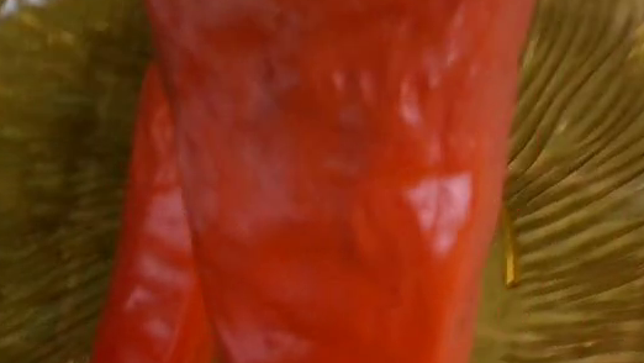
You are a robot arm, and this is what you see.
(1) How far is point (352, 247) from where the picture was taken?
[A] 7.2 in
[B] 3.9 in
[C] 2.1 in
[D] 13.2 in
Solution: B
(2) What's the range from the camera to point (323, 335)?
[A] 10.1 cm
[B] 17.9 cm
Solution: A
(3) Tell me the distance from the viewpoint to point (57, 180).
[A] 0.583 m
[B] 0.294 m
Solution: B
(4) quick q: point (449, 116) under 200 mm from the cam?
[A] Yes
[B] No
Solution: A
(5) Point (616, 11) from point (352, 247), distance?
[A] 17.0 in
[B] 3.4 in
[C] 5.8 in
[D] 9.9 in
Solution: C
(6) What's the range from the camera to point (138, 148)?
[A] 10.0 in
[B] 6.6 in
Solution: A
